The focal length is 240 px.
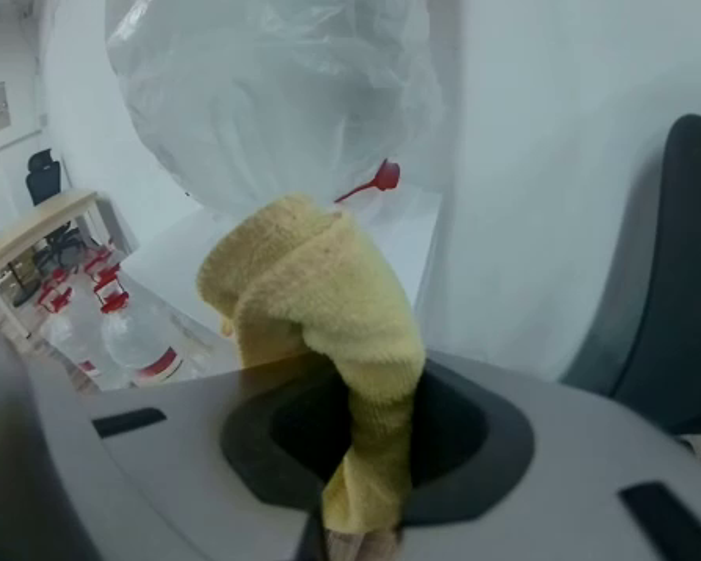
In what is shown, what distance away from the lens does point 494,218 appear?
27.1 centimetres

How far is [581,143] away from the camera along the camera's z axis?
0.166 meters

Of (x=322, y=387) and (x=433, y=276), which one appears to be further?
(x=433, y=276)

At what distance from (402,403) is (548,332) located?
432mm

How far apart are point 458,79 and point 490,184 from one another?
13.3cm

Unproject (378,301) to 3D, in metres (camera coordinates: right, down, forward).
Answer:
(0.009, 0.007, 0.080)

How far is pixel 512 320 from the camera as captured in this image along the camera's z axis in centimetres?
36.6

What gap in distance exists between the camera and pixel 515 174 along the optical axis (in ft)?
0.740

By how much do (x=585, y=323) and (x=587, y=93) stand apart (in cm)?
37.8

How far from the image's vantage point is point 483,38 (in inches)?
5.73

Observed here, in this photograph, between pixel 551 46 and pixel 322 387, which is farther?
pixel 551 46

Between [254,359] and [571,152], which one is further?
[571,152]

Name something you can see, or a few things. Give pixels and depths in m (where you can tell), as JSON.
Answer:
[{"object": "bottle", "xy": [270, 43]}, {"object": "cloth", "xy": [323, 306], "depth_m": 0.077}]

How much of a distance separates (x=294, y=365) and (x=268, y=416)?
0.090 ft

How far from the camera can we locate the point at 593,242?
0.228m

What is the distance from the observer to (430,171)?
0.876 feet

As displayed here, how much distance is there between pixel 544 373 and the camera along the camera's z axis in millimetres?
421

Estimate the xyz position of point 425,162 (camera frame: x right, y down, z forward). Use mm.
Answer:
(93, -147, 262)
